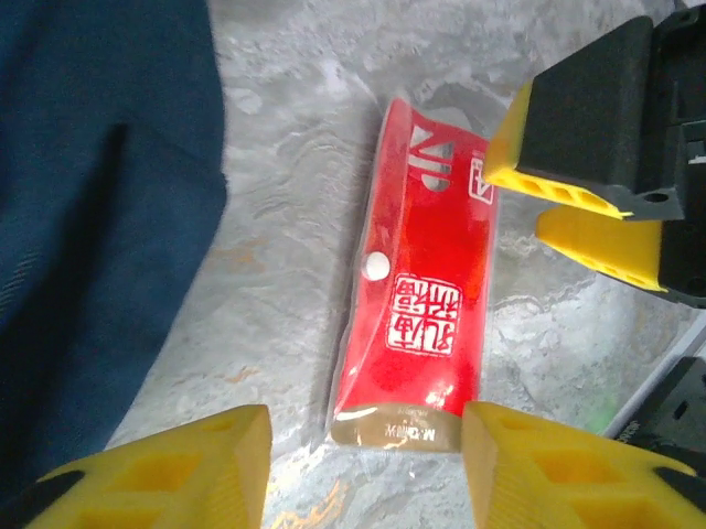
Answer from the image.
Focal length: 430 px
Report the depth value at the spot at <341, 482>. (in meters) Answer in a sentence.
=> The depth of the spot at <341, 482> is 0.192 meters.
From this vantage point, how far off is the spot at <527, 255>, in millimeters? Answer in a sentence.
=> Relative to the camera, the spot at <527, 255> sits at a depth of 250 millimeters.
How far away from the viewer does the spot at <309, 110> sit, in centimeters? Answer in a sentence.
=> The z-distance from the camera to the spot at <309, 110> is 21.1 centimeters.
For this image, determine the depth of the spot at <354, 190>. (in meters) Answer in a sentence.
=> In camera coordinates, the spot at <354, 190> has a depth of 0.215 meters.
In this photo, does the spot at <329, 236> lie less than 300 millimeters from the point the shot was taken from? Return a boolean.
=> True
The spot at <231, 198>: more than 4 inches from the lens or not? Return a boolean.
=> True
